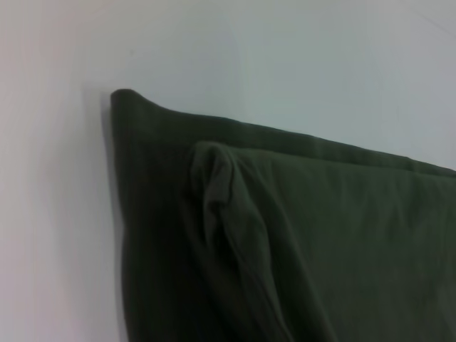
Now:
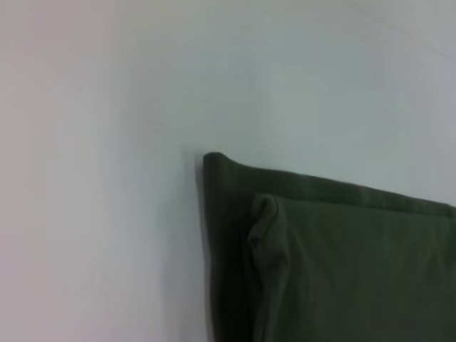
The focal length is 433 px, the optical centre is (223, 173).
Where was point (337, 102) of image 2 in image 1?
[284, 42]
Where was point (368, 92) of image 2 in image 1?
[319, 33]
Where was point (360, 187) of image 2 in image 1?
[312, 138]
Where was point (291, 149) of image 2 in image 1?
[230, 93]
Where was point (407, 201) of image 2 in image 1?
[365, 154]
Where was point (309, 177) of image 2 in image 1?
[252, 126]
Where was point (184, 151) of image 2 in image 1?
[84, 89]
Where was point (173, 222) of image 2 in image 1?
[68, 180]
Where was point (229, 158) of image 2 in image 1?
[149, 100]
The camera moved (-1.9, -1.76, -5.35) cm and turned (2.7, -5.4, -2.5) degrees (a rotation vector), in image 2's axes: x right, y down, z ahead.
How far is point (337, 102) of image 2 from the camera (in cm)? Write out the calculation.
Same point in image 1: (284, 42)
Lens distortion: small
Without the rotation = (284, 42) rotated by (-2.7, 5.4, 2.5) degrees = (331, 65)
Shift in y = 65 - 102 = -37 px
Pixels from centre = 65 - 173 = -108 px
Depth = (focal length × move down - pixels from centre × move ahead) / shift = (433 × (-1.76) - (-108) × (-5.35)) / (-37) = (-762.08 - 577.8) / (-37) = -1339.88 / (-37) = 36.2 cm
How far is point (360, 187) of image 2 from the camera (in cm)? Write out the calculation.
Same point in image 1: (312, 138)
Lens distortion: small
Without the rotation = (312, 138) rotated by (-2.7, 5.4, 2.5) degrees = (356, 163)
Shift in y = 163 - 187 = -24 px
Pixels from centre = 163 - 173 = -10 px
Depth = (focal length × move down - pixels from centre × move ahead) / shift = (433 × (-1.76) - (-10) × (-5.35)) / (-24) = (-762.08 - 53.5) / (-24) = -815.58 / (-24) = 34.0 cm
